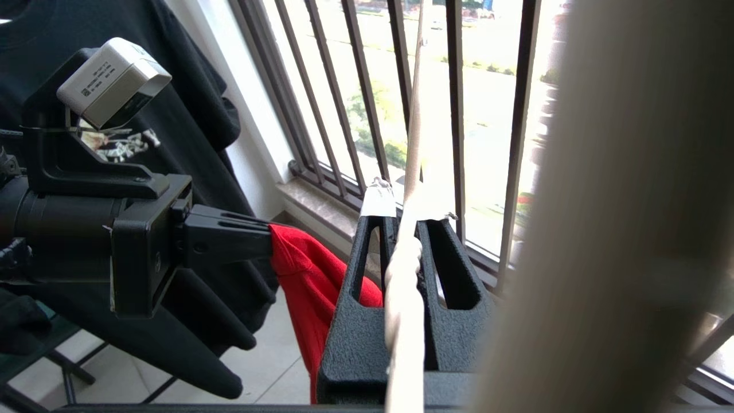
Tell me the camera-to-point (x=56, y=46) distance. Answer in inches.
Approx. 19.7 inches
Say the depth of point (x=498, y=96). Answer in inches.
Approx. 26.8 inches
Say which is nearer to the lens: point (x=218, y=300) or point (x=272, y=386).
Point (x=218, y=300)
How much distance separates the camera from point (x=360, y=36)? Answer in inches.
Approx. 33.1 inches
